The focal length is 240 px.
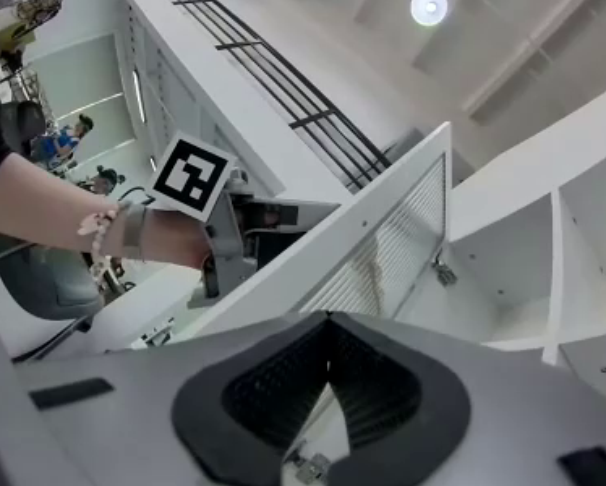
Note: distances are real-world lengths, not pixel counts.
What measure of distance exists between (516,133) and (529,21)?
1.744 metres

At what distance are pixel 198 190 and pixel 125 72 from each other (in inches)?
218.58

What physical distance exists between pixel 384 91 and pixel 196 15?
3014 mm

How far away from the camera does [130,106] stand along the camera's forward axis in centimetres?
404.6

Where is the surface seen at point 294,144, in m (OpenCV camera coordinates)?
(-0.089, -0.824, 1.961)

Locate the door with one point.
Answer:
[384,232]

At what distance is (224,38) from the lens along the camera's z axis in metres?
2.460

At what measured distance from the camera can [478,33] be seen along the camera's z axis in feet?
7.094

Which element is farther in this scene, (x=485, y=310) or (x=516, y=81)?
(x=516, y=81)

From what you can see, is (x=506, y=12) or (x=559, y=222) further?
(x=506, y=12)

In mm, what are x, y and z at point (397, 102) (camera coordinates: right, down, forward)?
(1378, -2039, 3027)

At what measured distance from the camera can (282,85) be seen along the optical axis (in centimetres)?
246.7

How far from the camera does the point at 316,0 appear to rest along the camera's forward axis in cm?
308.2

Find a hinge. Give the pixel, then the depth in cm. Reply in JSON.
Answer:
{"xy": [441, 271], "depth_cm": 49.1}

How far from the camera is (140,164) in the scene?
187.36 inches

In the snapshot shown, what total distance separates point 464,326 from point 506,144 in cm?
425.8

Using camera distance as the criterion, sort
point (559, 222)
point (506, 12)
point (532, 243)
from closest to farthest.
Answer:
point (559, 222), point (532, 243), point (506, 12)

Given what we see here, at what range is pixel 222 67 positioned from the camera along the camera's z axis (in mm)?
1999

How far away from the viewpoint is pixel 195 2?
8.185 feet
